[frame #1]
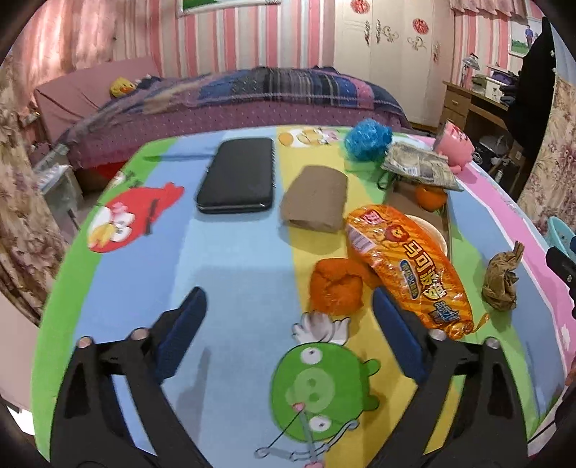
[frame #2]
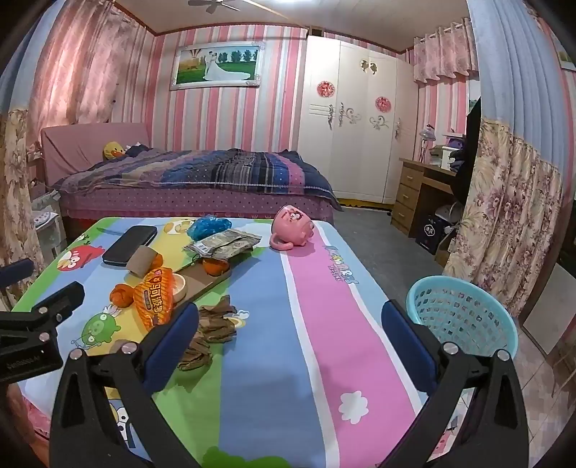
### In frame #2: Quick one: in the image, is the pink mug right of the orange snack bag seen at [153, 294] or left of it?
Right.

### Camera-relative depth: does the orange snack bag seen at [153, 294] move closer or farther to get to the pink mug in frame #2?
Farther.

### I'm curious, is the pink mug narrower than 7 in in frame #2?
Yes.

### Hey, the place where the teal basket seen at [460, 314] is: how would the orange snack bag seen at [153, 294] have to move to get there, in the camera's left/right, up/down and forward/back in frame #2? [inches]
Right by 22 in, down by 4 in and forward by 4 in.

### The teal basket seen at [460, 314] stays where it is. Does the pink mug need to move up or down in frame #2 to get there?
Down.

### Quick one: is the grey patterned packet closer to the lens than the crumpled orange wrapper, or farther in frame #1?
Farther.

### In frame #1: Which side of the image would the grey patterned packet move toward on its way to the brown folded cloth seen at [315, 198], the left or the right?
Left.

